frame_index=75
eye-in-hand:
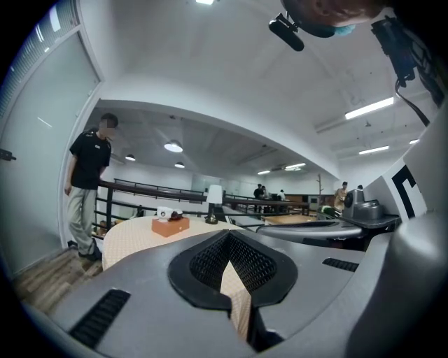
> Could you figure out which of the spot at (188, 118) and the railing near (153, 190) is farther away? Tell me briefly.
It's the spot at (188, 118).
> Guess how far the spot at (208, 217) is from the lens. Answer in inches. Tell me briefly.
Somewhere near 39.7 inches.
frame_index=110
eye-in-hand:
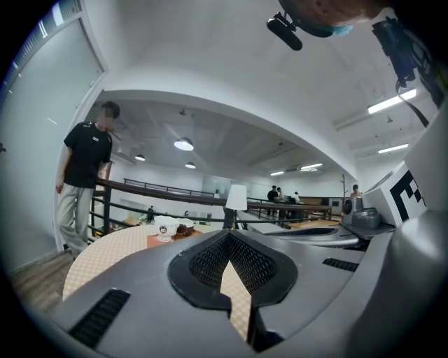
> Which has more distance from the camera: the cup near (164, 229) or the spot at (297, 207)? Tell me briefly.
The spot at (297, 207) is further away.
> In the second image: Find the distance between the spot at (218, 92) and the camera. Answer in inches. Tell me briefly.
Close to 45.5 inches.
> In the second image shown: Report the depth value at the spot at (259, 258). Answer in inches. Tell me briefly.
2.7 inches, roughly.
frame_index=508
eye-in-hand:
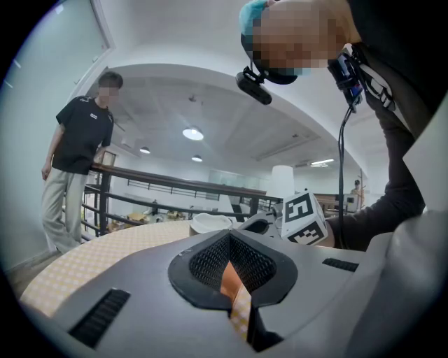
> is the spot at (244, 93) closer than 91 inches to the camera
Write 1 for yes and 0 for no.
1
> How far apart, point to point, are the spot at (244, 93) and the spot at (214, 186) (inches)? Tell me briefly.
About 45.2 inches, straight-line.
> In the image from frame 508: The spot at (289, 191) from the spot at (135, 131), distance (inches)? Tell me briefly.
approx 214.8 inches
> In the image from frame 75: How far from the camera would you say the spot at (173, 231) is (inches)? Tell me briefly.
It's 23.5 inches away.
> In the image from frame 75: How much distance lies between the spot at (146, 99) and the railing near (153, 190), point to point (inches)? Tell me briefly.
Looks like 49.9 inches.
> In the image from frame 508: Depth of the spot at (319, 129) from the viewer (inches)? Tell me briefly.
Looks like 51.1 inches.
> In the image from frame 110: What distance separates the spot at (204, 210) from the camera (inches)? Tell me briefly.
Depth: 224.0 inches.
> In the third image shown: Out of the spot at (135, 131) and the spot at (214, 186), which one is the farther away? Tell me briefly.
I'd go with the spot at (135, 131).
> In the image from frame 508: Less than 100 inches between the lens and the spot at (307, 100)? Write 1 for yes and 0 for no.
1
